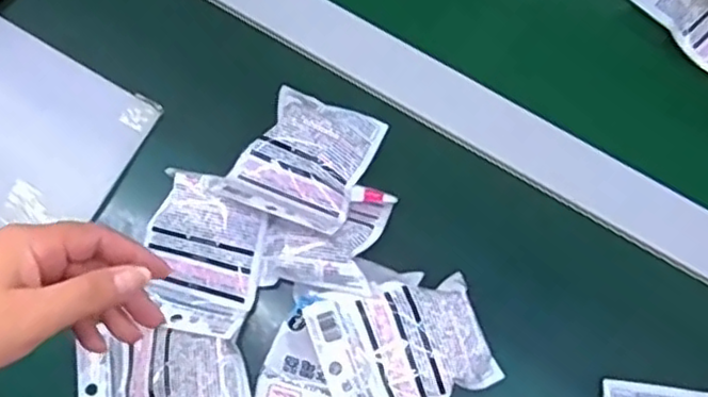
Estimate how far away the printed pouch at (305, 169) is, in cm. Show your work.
Opposite edges: (335, 106), (282, 218)
Real span ≈ 9.5 cm
Span in the image = √((335 - 282)² + (218 - 106)²) = 124 px
Focal length ≈ 700 px
Distance = focal length · real span / span in the image = 700 · 9.5 / 124 = 53.6 cm
